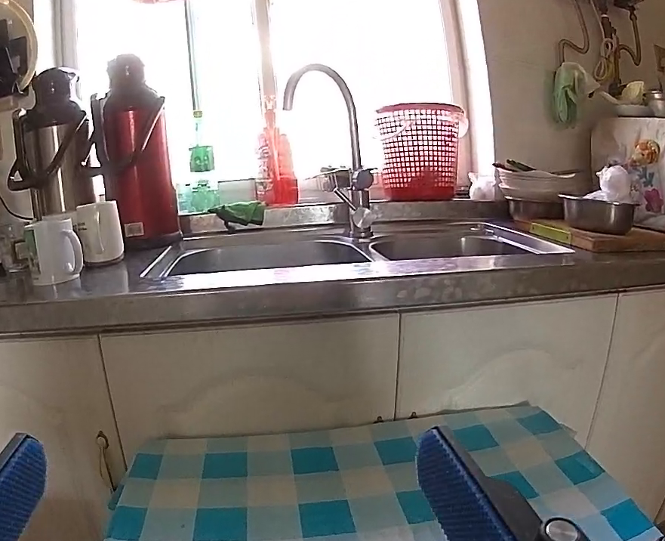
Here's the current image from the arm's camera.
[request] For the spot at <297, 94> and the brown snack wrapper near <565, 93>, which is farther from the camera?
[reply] I'd need a view that shows the brown snack wrapper, and this one doesn't.
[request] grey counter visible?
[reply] Yes.
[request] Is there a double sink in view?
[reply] Yes.
